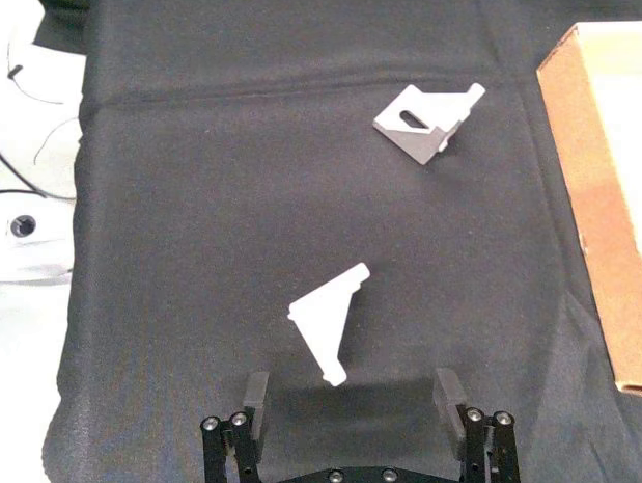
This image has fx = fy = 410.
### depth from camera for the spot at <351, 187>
It's roughly 23.1 cm from the lens.

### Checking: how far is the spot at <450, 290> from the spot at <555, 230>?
Looks like 7.5 cm.

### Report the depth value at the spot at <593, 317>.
Its depth is about 22.3 cm.

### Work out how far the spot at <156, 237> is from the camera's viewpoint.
21.5 cm, roughly.

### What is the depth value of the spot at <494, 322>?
About 21.7 cm.

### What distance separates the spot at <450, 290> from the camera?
Roughly 22.0 cm.

